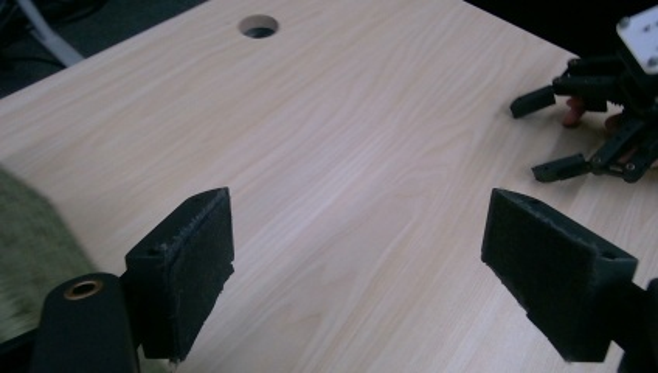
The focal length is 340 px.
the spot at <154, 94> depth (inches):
14
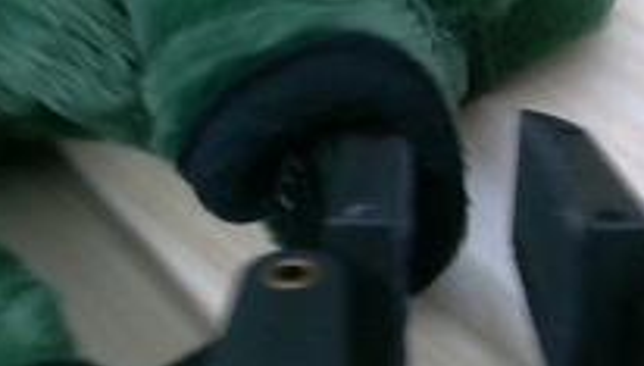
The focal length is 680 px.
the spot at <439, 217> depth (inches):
4
